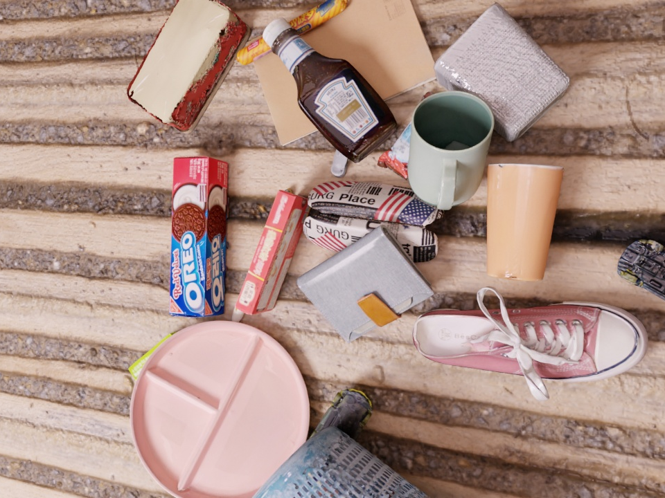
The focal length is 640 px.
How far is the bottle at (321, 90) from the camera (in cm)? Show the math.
Edges: (269, 22), (378, 145)
Actual size parallel to the image plane ≈ 19.6 cm
Size in pixels = √((378 - 269)² + (145 - 22)²) = 164 px
Distance = focal length × actual size / size in pixels = 640 × 19.6 / 164 = 76.5 cm
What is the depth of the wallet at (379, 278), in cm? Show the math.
Edges: (321, 314), (410, 258)
Actual size parallel to the image plane ≈ 12.2 cm
Size in pixels = √((410 - 321)² + (314 - 258)²) = 105 px
Distance = focal length × actual size / size in pixels = 640 × 12.2 / 105 = 74.4 cm
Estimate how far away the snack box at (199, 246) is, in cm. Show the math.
Edges: (201, 156), (197, 317)
Actual size parallel to the image plane ≈ 21.0 cm
Size in pixels = √((201 - 197)² + (317 - 156)²) = 161 px
Distance = focal length × actual size / size in pixels = 640 × 21.0 / 161 = 83.5 cm
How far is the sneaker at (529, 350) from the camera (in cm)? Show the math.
Edges: (412, 328), (638, 362)
Actual size parallel to the image plane ≈ 24.3 cm
Size in pixels = √((638 - 412)² + (362 - 328)²) = 229 px
Distance = focal length × actual size / size in pixels = 640 × 24.3 / 229 = 67.9 cm
